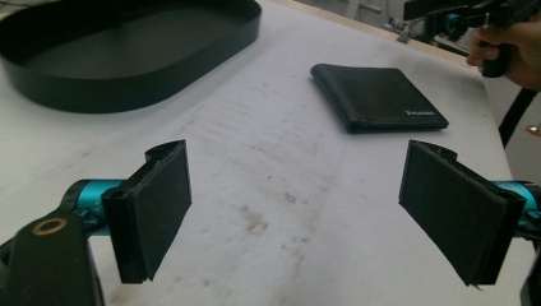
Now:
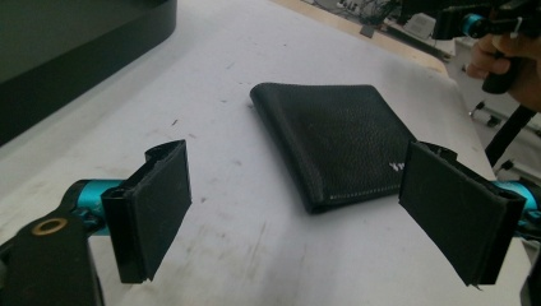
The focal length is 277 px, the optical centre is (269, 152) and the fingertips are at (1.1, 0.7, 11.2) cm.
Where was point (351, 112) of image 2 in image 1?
[382, 84]
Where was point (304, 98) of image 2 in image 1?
[346, 72]
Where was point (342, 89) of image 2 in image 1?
[373, 69]
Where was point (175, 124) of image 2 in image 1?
[265, 85]
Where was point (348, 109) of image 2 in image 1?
[380, 81]
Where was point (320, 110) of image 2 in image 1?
[356, 78]
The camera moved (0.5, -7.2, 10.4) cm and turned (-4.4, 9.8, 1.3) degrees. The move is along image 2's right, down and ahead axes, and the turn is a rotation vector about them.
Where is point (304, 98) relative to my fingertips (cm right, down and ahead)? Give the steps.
Same point in image 1: (346, 72)
Lens distortion: small
Without the rotation = (346, 72) rotated by (4.4, -9.8, -1.3) degrees = (296, 50)
Shift in y = 50 − 98 = -48 px
Pixels from centre = 50 − 152 = -102 px
Depth = (focal length × move down − pixels from centre × move ahead) ÷ shift = (277 × (-7.2) − (-102) × 10.4) ÷ (-48) = (-1994.4 − (-1060.8)) ÷ (-48) = -933.6 ÷ (-48) = 19.4 cm
Right of the camera = (x − centre x) × depth ÷ focal length = (304 − 269) × 19.4 ÷ 277 = 2.5 cm
Down from the camera = (y − centre y) × depth ÷ focal length = (98 − 152) × 19.4 ÷ 277 = -3.8 cm
Offset = (right, down, depth) − fingertips = (2.5, -3.8, 19.4) − (1.1, 0.7, 11.2) = (1.4, -4.5, 8.2) cm
Would the fingertips close on that exact spot? no
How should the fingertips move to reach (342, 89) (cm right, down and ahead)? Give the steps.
Same point in image 1: (373, 69)
Lens distortion: small
Without the rotation = (373, 69) rotated by (4.4, -9.8, -1.3) degrees = (322, 48)
Shift in y = 48 − 89 = -41 px
Pixels from centre = 48 − 152 = -104 px
Depth = (focal length × move down − pixels from centre × move ahead) ÷ shift = (277 × (-7.2) − (-104) × 10.4) ÷ (-41) = (-1994.4 − (-1081.6)) ÷ (-41) = -912.8 ÷ (-41) = 22.3 cm
Right of the camera = (x − centre x) × depth ÷ focal length = (342 − 269) × 22.3 ÷ 277 = 5.9 cm
Down from the camera = (y − centre y) × depth ÷ focal length = (89 − 152) × 22.3 ÷ 277 = -5.1 cm
Offset = (right, down, depth) − fingertips = (5.9, -5.1, 22.3) − (1.1, 0.7, 11.2) = (4.8, -5.8, 11.1) cm
Would the fingertips close on that exact spot? no
